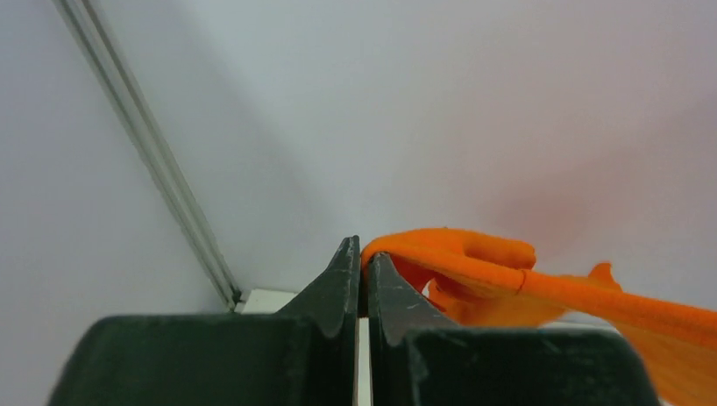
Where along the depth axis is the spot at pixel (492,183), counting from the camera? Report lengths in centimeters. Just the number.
51.9
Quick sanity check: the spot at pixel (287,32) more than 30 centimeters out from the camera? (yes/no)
Yes.
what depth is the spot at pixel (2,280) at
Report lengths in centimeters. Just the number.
39.0
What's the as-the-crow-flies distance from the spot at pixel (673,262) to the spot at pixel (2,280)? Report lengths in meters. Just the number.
0.846
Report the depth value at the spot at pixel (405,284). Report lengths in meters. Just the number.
0.098
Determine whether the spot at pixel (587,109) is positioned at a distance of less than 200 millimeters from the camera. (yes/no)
No.
